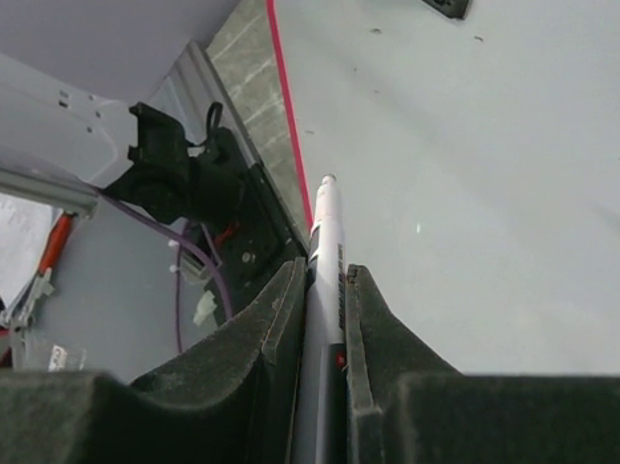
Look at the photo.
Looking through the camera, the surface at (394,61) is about 28.8 cm away.
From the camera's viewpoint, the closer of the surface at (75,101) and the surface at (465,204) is the surface at (465,204).
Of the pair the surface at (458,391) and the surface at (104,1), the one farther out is the surface at (104,1).
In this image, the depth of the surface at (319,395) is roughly 9.9 cm.
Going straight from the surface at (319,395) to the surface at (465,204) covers 19.8 cm.
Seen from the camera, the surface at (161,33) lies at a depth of 77.5 cm.
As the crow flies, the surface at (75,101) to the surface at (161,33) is 34.6 cm.
